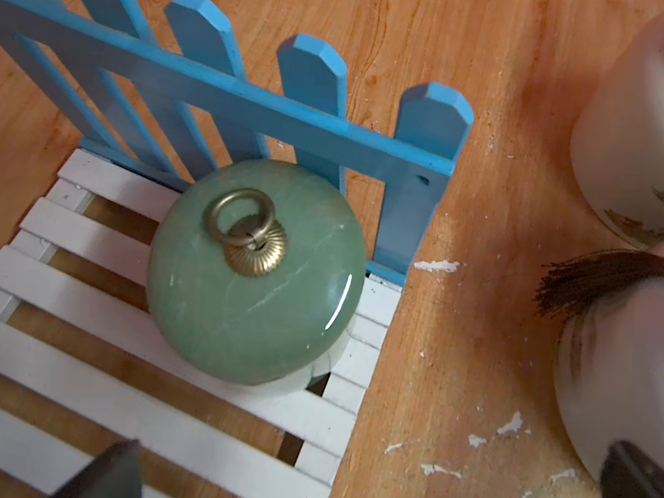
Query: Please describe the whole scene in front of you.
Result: A container with a glossy green lid and a metal ring handle rests on white slats, with a small blue picket fence along one side. All of this sits on a wood-grain surface with some chipped white marks. At the right edge are two pale rounded objects, with a dark brown tassel-like tuft by the lower one.
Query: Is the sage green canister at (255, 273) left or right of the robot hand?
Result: left
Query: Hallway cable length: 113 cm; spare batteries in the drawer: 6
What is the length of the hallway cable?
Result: 113 cm
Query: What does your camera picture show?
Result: It shows a rounded green-lidded container with a brass-coloured ring on top, sitting on white slats beside a blue picket fence piece on a wooden surface.
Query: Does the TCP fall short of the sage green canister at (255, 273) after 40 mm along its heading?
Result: yes
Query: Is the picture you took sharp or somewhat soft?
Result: Somewhat soft
